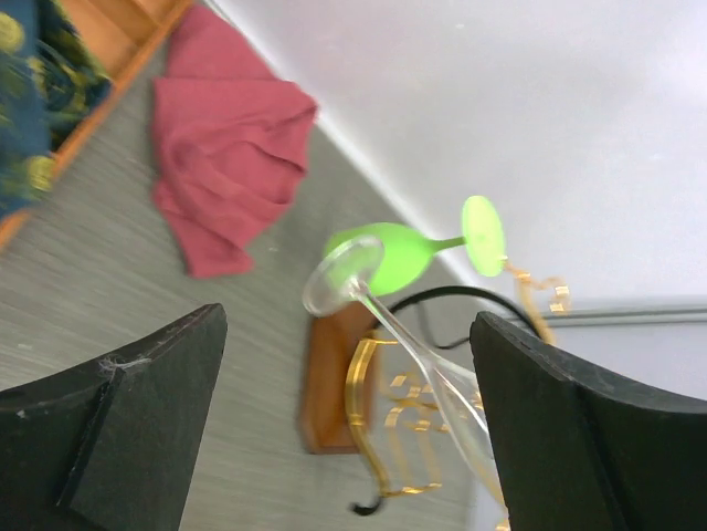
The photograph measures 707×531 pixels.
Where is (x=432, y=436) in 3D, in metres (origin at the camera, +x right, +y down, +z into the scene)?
(0.137, 0.294, 0.752)

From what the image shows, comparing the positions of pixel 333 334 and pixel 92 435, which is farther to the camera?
pixel 333 334

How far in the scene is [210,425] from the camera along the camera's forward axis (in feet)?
1.446

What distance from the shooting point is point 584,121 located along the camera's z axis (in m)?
0.546

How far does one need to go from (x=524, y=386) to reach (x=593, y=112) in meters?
0.546

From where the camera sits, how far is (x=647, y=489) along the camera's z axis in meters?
0.063

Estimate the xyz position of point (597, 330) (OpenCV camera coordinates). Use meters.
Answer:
(0.524, 0.136, 0.928)

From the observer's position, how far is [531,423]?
0.329 feet

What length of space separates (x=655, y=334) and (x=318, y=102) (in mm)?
785

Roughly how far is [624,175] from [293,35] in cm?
48.7

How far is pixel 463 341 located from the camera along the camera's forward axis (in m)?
0.872

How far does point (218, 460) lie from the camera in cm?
44.2

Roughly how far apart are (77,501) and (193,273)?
38.1 centimetres

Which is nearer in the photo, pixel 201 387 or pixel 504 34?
pixel 201 387

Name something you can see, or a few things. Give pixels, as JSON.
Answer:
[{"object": "wine glass rack", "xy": [352, 385]}]

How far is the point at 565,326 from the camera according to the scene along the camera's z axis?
0.965 metres

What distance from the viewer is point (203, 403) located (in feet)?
0.426

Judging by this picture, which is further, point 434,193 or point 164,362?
point 434,193
